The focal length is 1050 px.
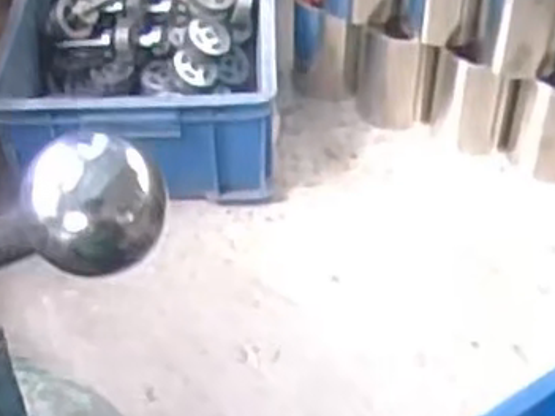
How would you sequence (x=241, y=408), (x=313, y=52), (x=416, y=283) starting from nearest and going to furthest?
1. (x=241, y=408)
2. (x=416, y=283)
3. (x=313, y=52)

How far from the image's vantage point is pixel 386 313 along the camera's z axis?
3.343ft

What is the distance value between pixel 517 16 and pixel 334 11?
205 millimetres

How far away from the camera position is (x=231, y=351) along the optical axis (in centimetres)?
98.4

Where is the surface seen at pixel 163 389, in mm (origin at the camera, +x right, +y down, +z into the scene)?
(-104, 166, 956)

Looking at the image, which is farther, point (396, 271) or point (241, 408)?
point (396, 271)

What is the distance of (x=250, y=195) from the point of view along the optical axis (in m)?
1.101

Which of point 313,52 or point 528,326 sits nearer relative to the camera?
point 528,326

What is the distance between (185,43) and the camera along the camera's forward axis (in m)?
1.144

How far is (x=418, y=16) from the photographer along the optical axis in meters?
1.101

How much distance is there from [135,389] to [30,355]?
105 mm

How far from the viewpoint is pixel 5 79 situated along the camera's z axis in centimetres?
104.3

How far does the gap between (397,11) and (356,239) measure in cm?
24.6

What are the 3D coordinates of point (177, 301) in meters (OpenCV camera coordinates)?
(-0.097, 0.091, 1.019)

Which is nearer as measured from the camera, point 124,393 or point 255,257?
point 124,393

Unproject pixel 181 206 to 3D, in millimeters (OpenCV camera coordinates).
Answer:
(-101, -2, 1096)

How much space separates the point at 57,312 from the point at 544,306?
46.7 cm

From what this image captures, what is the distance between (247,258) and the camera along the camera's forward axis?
3.472 ft

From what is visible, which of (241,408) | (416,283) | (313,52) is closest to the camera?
(241,408)

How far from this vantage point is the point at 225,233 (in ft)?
3.534

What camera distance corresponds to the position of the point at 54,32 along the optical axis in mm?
1160

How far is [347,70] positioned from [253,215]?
21.3 centimetres

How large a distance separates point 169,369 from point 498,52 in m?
0.450
